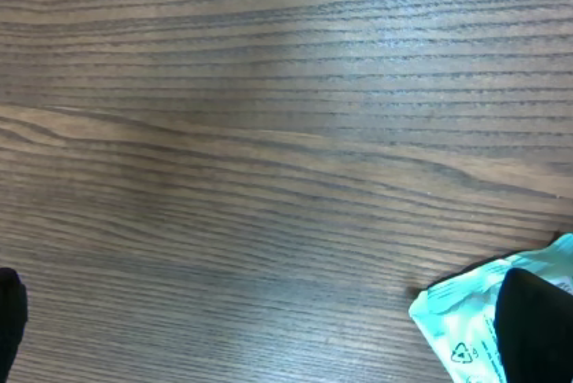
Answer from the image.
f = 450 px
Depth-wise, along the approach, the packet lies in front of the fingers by 8.0 cm.
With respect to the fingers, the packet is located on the right.
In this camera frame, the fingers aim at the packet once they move down.
